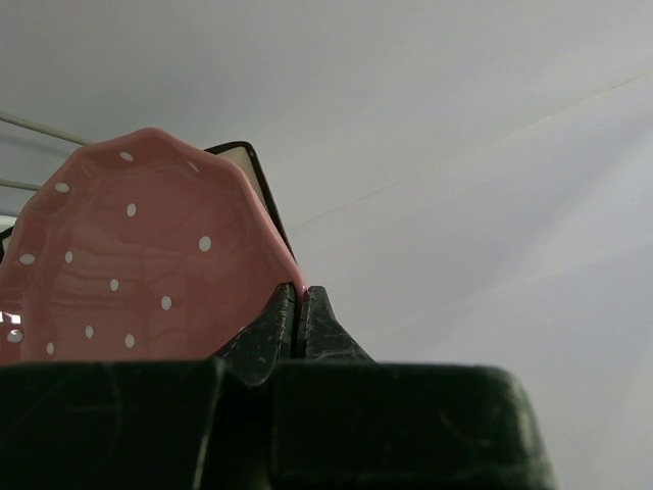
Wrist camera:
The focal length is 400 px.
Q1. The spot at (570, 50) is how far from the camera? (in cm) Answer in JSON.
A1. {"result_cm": 48.2}

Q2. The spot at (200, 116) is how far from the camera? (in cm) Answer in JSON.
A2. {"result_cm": 33.6}

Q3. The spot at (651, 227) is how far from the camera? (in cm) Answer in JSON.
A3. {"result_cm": 63.6}

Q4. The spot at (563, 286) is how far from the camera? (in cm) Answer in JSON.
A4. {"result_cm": 67.0}

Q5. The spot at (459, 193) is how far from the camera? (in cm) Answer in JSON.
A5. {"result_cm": 72.8}

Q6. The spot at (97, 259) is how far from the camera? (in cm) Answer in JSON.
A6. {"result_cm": 18.2}

